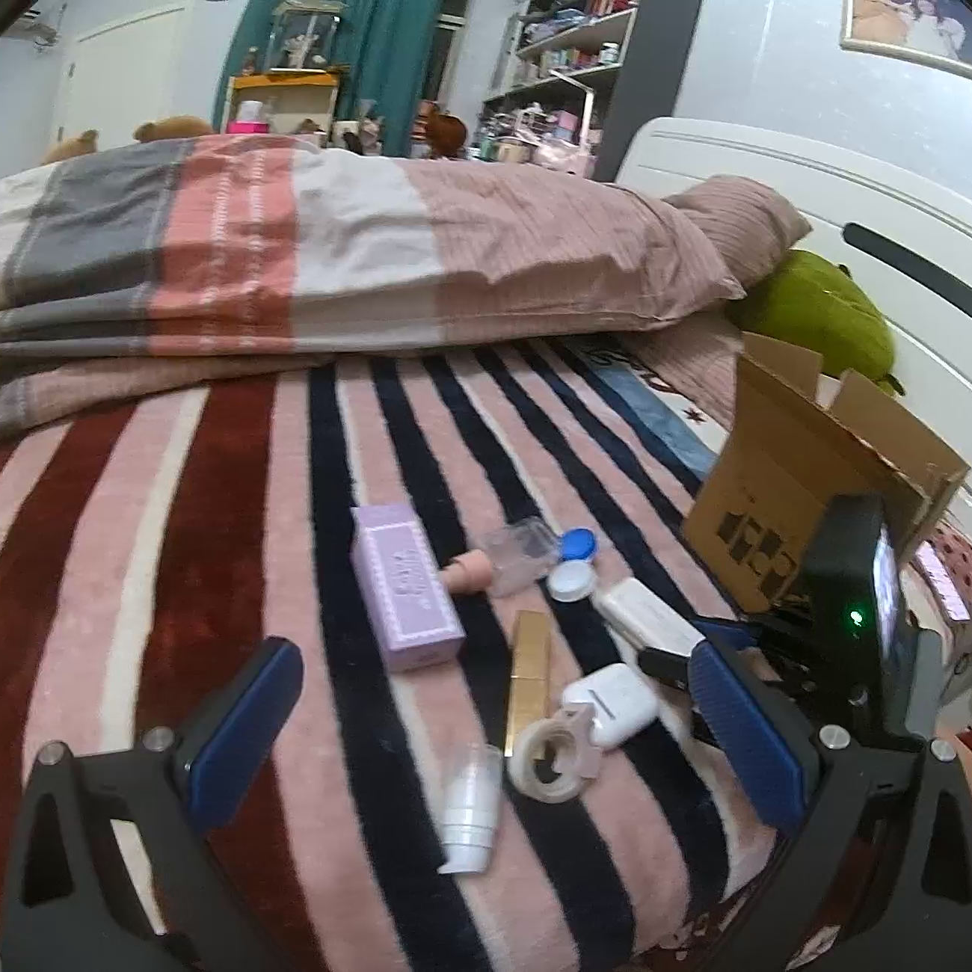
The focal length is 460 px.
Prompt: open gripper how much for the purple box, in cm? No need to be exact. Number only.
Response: 4

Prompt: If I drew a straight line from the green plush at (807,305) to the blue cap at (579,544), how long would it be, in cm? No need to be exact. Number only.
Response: 65

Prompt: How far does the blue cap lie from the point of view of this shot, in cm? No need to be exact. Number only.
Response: 31

